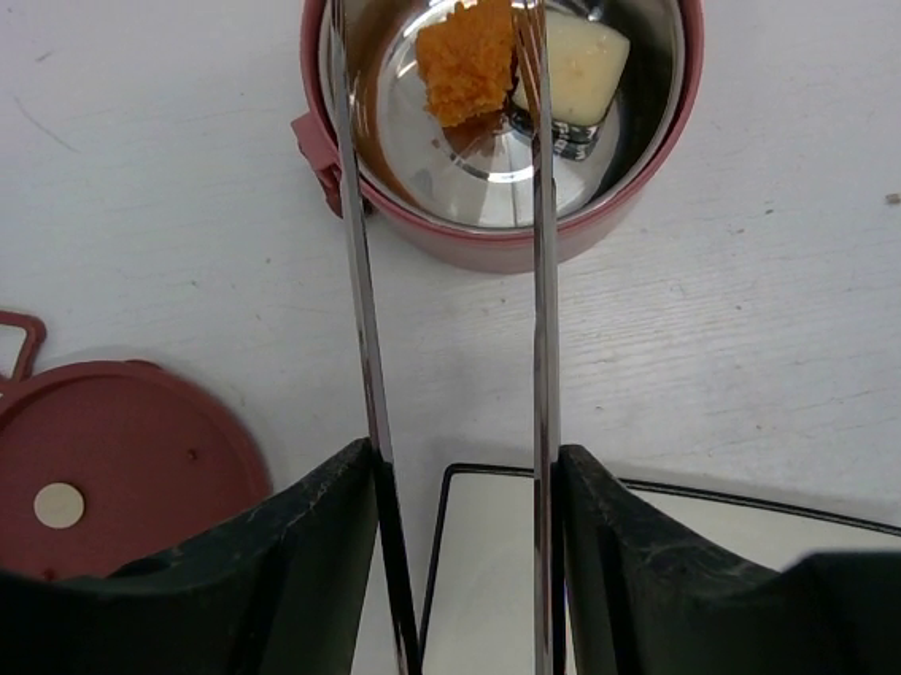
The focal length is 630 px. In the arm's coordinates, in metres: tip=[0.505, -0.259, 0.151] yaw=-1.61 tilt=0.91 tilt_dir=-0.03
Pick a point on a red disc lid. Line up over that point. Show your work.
Red disc lid: at (118, 461)
Where the gripper would land: (485, 431)
Error right in the picture ≈ -0.171 m
Error up in the picture ≈ -0.014 m
Picture right, in the arm's axes = (cos(yaw), sin(yaw)) = (cos(-1.61), sin(-1.61)) = (-0.039, -0.999)
Picture up, in the arm's axes = (-sin(yaw), cos(yaw)) = (0.999, -0.039)
Move = error right × picture right + error up × picture up = -0.171 × (-0.039, -0.999) + (-0.014) × (0.999, -0.039) = (-0.007, 0.171) m
New position = tip + move = (0.505, -0.259) + (-0.007, 0.171) = (0.498, -0.088) m
Distance to move = √((-0.007)² + 0.171²) = 0.171 m
Lined up to begin with (within 0.02 m)? 0.171 ≥ 0.02, so no
